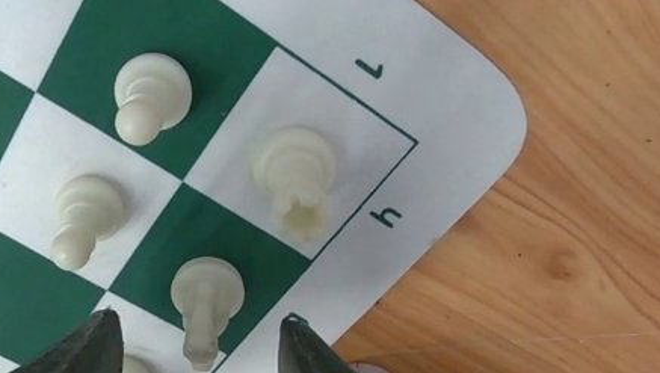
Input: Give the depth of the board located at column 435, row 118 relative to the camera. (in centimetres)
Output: ~15 centimetres.
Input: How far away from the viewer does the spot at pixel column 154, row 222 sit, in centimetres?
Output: ~15 centimetres.
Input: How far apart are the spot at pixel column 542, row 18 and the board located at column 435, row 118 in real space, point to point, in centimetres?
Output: ~3 centimetres.
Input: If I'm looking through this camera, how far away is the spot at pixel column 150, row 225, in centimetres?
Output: ~15 centimetres.
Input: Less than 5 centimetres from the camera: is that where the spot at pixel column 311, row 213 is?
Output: No.
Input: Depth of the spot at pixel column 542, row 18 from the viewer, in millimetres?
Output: ~140 millimetres.
